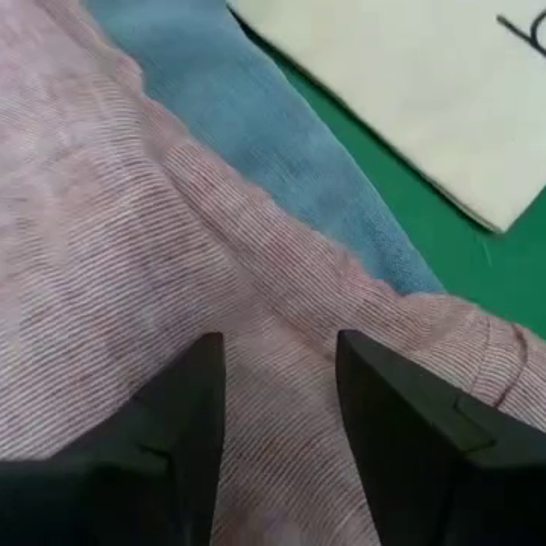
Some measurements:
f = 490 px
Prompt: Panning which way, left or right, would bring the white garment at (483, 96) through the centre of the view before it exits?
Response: Right.

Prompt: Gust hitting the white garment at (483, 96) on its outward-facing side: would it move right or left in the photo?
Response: Left.

